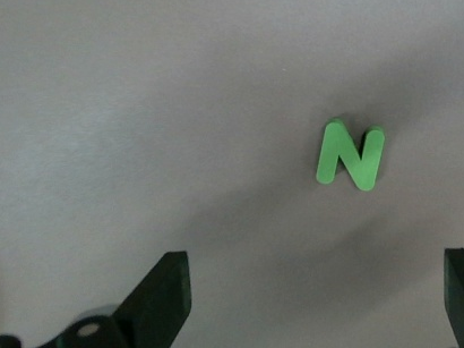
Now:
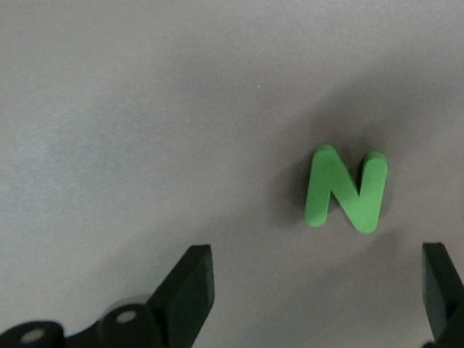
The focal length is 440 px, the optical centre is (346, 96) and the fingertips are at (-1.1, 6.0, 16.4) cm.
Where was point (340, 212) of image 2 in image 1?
[345, 173]
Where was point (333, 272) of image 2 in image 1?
[336, 223]
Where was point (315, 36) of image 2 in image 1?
[330, 31]
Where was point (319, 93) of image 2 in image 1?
[332, 77]
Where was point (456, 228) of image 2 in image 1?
[442, 190]
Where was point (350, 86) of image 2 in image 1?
[357, 73]
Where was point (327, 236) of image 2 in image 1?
[333, 193]
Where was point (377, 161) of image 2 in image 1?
[376, 133]
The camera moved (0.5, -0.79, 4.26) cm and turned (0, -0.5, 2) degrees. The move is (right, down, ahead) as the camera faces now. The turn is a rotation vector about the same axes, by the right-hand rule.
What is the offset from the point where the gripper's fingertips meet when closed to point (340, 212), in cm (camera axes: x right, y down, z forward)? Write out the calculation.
Match in image 1: (345, 173)
Lens distortion: small
Without the rotation = (345, 173) rotated by (0, 0.5, -2) degrees = (352, 173)
Parallax in y = 173 − 212 = -39 px
Pixels from centre = 173 − 96 = 77 px
Depth = (focal length × move down − pixels from centre × move ahead) / parallax = (440 × (-0.79) − 77 × 4.26) / (-39) = (-347.6 − 328.02) / (-39) = -675.62 / (-39) = 17.3 cm
Right of the camera = (x − centre x) × depth / focal length = (340 − 346) × 17.3 / 440 = -0.2 cm
Down from the camera = (y − centre y) × depth / focal length = (212 − 96) × 17.3 / 440 = 4.6 cm
From the fingertips = (right, down, depth) − fingertips = (-0.2, 4.6, 17.3) − (-1.1, 6.0, 16.4) = (0.9, -1.4, 0.9) cm
Between the fingers? maybe
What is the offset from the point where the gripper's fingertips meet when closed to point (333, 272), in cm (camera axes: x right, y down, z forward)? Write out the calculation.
Match in image 1: (336, 223)
Lens distortion: small
Without the rotation = (336, 223) rotated by (0, 0.5, -2) degrees = (344, 223)
Parallax in y = 223 − 272 = -49 px
Pixels from centre = 223 − 96 = 127 px
Depth = (focal length × move down − pixels from centre × move ahead) / parallax = (440 × (-0.79) − 127 × 4.26) / (-49) = (-347.6 − 541.02) / (-49) = -888.62 / (-49) = 18.1 cm
Right of the camera = (x − centre x) × depth / focal length = (333 − 346) × 18.1 / 440 = -0.5 cm
Down from the camera = (y − centre y) × depth / focal length = (272 − 96) × 18.1 / 440 = 7.2 cm
From the fingertips = (right, down, depth) − fingertips = (-0.5, 7.2, 18.1) − (-1.1, 6.0, 16.4) = (0.6, 1.2, 1.7) cm
Between the fingers? no
